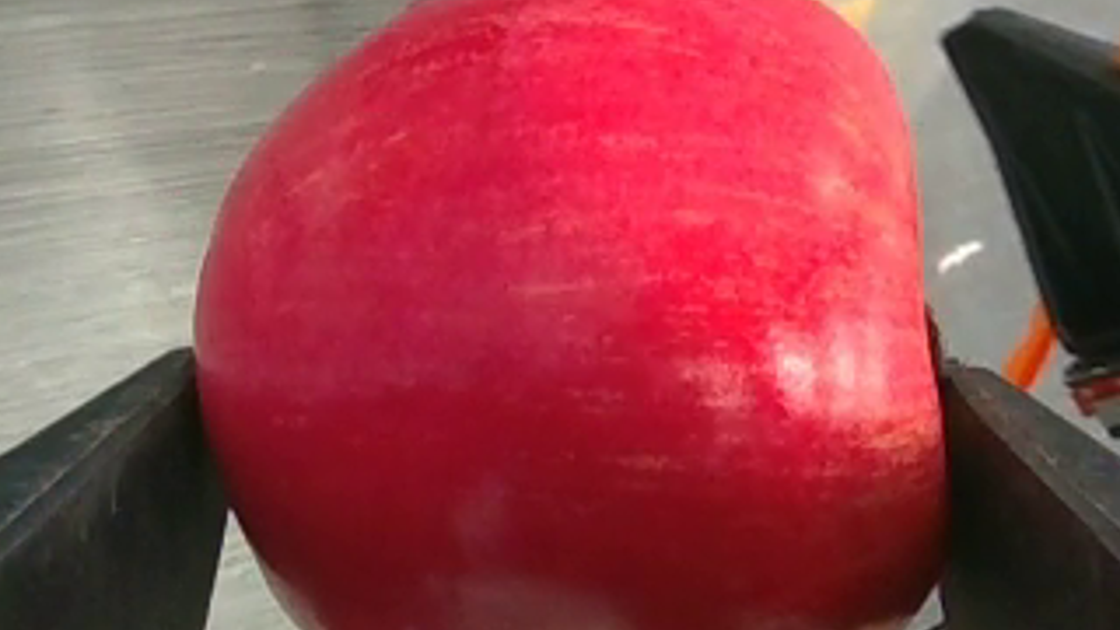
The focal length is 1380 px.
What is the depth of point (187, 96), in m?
0.35
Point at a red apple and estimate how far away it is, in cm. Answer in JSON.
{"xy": [568, 379], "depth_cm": 10.7}
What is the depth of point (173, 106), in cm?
35.1
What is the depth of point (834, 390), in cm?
11.2
